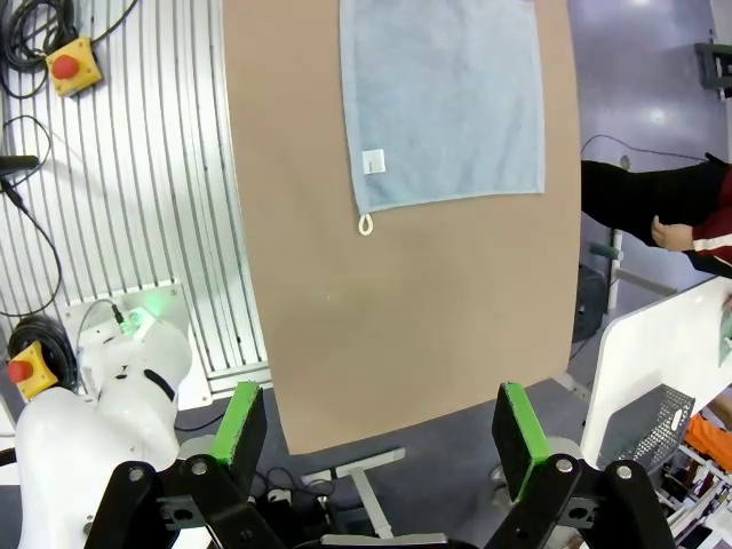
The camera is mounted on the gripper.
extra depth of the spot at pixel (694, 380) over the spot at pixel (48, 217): 561 mm
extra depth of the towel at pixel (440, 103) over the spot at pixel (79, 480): 304 mm
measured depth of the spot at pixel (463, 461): 2050 mm
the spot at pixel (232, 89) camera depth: 482 mm
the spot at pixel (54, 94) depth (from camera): 500 mm
